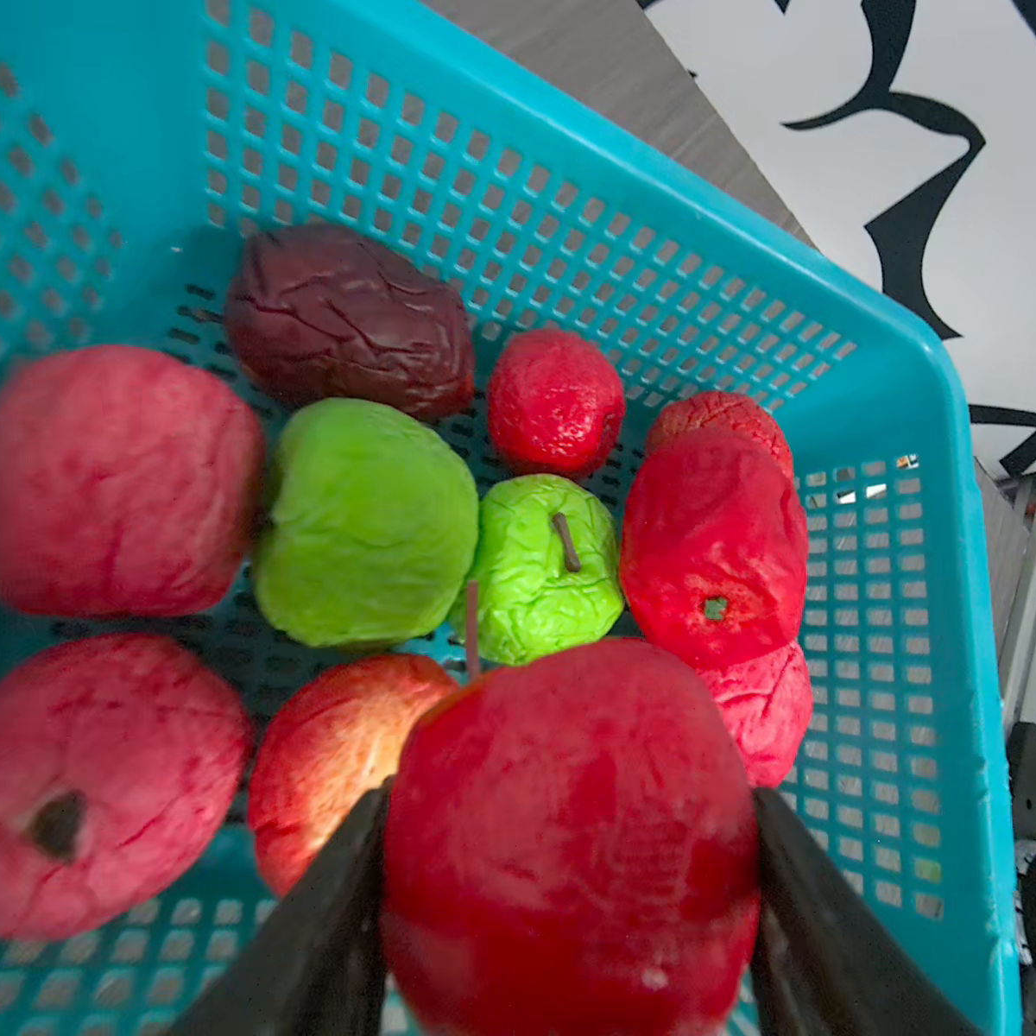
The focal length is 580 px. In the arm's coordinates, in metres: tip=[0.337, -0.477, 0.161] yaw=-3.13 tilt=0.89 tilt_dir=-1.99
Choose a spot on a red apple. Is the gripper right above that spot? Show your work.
Red apple: pixel (332, 742)
Spot straight below the gripper: (553, 829)
Gap right in the image ≈ -0.027 m
Gap up in the image ≈ 0.010 m
Image right, in the arm's axes = (cos(yaw), sin(yaw)) = (cos(-3.13), sin(-3.13)) = (-1.000, -0.012)
Image up, in the arm's axes = (-sin(yaw), cos(yaw)) = (0.012, -1.000)
Move = gap right · image right + gap up · image up = -0.027 · (-1.000, -0.012) + 0.010 · (0.012, -1.000) = (0.027, -0.010) m
New position = tip + move = (0.337, -0.477) + (0.027, -0.010) = (0.364, -0.487) m
Length of the move = √(0.027² + (-0.010)²) = 0.029 m
Lined up (within 0.02 m)? 0.029 ≥ 0.02, so no
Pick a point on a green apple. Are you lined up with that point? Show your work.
Green apple: pixel (373, 498)
Spot straight below the gripper: (553, 829)
Gap right in the image ≈ -0.024 m
Gap up in the image ≈ 0.068 m
Image right, in the arm's axes = (cos(yaw), sin(yaw)) = (cos(-3.13), sin(-3.13)) = (-1.000, -0.012)
Image up, in the arm's axes = (-sin(yaw), cos(yaw)) = (0.012, -1.000)
Move = gap right · image right + gap up · image up = -0.024 · (-1.000, -0.012) + 0.068 · (0.012, -1.000) = (0.025, -0.068) m
New position = tip + move = (0.337, -0.477) + (0.025, -0.068) = (0.362, -0.545) m
Length of the move = √(0.025² + (-0.068)²) = 0.072 m
Lined up (within 0.02 m)? 0.072 ≥ 0.02, so no
